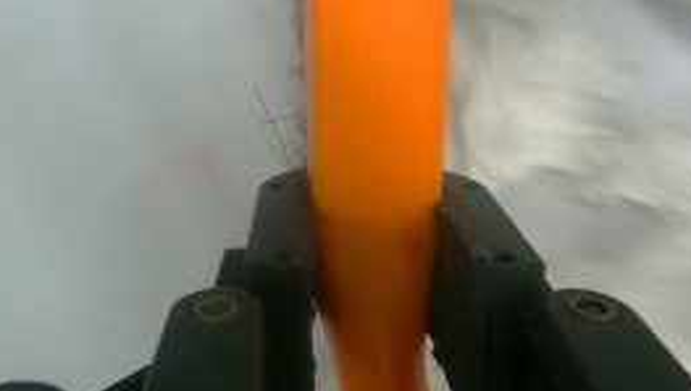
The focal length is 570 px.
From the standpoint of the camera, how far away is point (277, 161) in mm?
167

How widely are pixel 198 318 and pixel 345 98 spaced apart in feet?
0.130

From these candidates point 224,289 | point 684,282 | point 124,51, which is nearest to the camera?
point 224,289

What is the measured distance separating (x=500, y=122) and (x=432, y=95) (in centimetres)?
7.4

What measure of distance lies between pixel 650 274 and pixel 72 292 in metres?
0.165

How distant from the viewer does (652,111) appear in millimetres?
156

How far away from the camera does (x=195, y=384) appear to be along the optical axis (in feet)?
0.191

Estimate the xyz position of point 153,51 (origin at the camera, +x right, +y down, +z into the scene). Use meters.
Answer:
(-0.059, -0.045, 0.173)

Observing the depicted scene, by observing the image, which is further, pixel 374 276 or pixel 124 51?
pixel 124 51

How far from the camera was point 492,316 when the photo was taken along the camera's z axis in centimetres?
7.7

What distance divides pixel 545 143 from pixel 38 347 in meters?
0.162

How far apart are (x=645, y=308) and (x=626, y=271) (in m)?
0.010

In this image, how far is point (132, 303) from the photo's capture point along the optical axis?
0.170m

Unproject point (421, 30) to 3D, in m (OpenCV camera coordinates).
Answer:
(0.011, -0.025, 0.087)

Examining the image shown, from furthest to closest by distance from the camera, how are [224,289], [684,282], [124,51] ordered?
[124,51], [684,282], [224,289]

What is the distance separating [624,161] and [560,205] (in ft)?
0.067

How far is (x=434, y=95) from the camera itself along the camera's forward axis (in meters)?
0.090

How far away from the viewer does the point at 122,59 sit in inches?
6.84

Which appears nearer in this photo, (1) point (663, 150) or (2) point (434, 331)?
(2) point (434, 331)

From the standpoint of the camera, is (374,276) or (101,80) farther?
(101,80)

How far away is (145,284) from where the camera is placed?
0.170 meters

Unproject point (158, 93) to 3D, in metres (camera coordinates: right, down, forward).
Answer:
(-0.057, -0.031, 0.172)

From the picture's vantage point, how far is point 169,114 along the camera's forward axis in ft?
0.561
